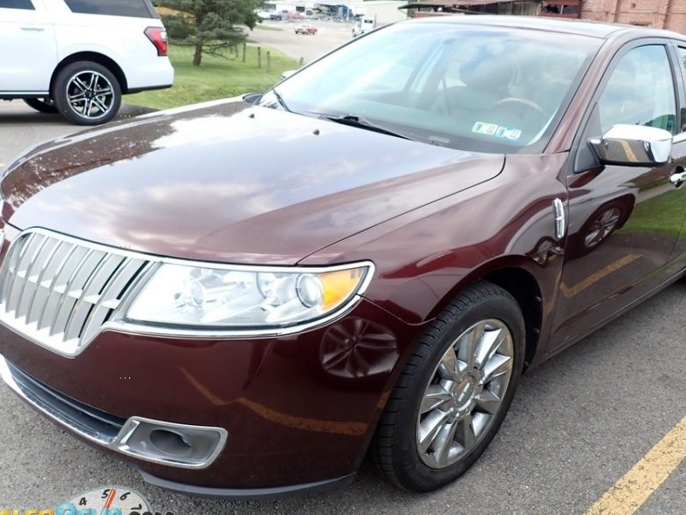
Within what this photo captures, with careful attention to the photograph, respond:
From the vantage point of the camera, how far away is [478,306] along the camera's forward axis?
7.59 feet

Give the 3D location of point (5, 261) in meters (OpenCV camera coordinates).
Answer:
(-1.11, 0.01, 2.27)

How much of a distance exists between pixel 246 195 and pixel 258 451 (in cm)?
81

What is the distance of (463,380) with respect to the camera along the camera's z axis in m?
2.40

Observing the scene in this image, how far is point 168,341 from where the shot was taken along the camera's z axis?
6.24 ft

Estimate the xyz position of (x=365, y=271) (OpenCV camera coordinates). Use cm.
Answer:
(7, 4, 202)

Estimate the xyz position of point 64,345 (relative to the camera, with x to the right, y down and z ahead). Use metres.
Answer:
(-0.83, 0.26, 2.05)

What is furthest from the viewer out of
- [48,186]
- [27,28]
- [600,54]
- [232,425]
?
[27,28]

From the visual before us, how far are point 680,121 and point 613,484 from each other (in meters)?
1.98

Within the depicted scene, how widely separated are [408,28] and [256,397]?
8.55ft

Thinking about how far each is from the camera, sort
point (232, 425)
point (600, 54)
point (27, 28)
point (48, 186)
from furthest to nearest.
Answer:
point (27, 28), point (600, 54), point (48, 186), point (232, 425)

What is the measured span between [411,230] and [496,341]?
63 cm

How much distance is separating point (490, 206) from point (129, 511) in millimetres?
1623

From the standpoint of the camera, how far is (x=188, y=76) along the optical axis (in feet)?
81.1

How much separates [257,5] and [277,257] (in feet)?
99.3

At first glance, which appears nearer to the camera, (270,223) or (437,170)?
(270,223)

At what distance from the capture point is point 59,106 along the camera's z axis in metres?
8.60

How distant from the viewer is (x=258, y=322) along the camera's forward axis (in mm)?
1915

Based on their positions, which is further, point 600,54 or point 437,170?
point 600,54

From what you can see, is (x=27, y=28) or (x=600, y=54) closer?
(x=600, y=54)

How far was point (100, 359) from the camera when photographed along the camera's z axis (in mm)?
1970

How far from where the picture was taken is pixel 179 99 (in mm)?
13977

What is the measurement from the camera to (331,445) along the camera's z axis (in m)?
2.09
